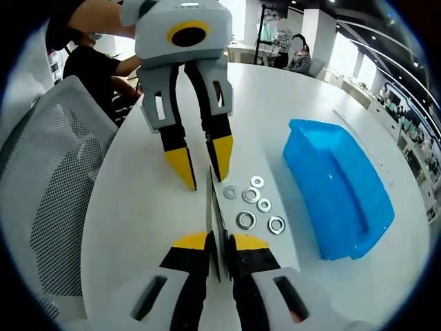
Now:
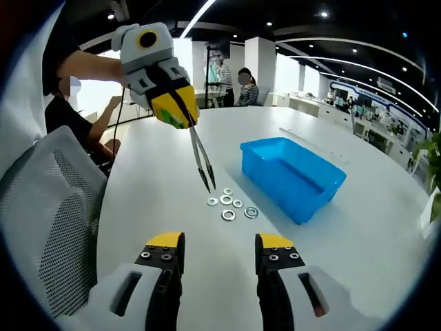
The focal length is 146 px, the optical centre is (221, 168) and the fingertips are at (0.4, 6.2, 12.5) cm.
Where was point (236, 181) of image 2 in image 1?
[272, 168]
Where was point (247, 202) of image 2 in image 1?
[276, 206]
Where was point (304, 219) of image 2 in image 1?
[334, 256]
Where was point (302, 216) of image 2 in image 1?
[333, 253]
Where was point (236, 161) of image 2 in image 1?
[279, 140]
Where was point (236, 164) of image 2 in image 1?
[278, 144]
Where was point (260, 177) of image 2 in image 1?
[303, 172]
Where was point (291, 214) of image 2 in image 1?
[323, 244]
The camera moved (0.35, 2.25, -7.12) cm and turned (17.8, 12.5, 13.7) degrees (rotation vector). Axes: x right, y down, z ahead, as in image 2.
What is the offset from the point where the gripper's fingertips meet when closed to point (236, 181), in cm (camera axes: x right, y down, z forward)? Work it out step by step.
Same point in image 1: (272, 168)
Lens distortion: small
Corrected for the turn = (272, 168) rotated by (-17.8, -12.5, -13.7) degrees = (244, 205)
Shift in y = 205 - 181 = 24 px
Pixels from centre = 205 - 168 = 37 px
Depth = (focal length * move down - pixels from centre * move ahead) / shift = (146 * 2.25 - 37 * (-7.12)) / 24 = (328.5 - (-263.44)) / 24 = 591.94 / 24 = 24.7 cm
Right of the camera = (x - centre x) * depth / focal length = (236 - 221) * 24.7 / 146 = 2.5 cm
Down from the camera = (y - centre y) * depth / focal length = (181 - 168) * 24.7 / 146 = 2.2 cm
Offset = (right, down, depth) - fingertips = (2.5, 2.2, 24.7) - (0.4, 6.2, 12.5) = (2.1, -4.0, 12.2) cm
If I closed now, would that point be between the fingertips? no
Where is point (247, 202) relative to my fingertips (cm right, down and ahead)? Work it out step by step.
Same point in image 1: (276, 206)
Lens distortion: small
Corrected for the turn = (276, 206) rotated by (-17.8, -12.5, -13.7) degrees = (260, 244)
Shift in y = 244 - 202 = 42 px
Pixels from centre = 244 - 168 = 76 px
Depth = (focal length * move down - pixels from centre * move ahead) / shift = (146 * 2.25 - 76 * (-7.12)) / 42 = (328.5 - (-541.12)) / 42 = 869.62 / 42 = 20.7 cm
Right of the camera = (x - centre x) * depth / focal length = (247 - 221) * 20.7 / 146 = 3.7 cm
Down from the camera = (y - centre y) * depth / focal length = (202 - 168) * 20.7 / 146 = 4.8 cm
Offset = (right, down, depth) - fingertips = (3.7, 4.8, 20.7) - (0.4, 6.2, 12.5) = (3.3, -1.4, 8.2) cm
If I closed now, would that point be between the fingertips? no
